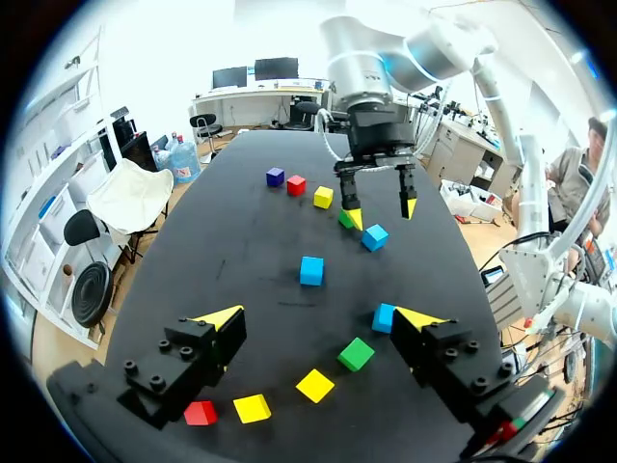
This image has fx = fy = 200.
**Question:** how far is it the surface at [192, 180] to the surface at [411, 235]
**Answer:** I'd say 203.5 cm.

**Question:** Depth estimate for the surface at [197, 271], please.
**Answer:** It's roughly 28.9 cm from the lens.

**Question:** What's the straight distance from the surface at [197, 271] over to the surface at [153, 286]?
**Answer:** Roughly 9.2 cm.

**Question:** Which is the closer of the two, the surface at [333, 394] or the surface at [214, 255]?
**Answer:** The surface at [333, 394] is nearer the lens.

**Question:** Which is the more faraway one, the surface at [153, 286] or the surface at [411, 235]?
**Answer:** That would be the surface at [411, 235].

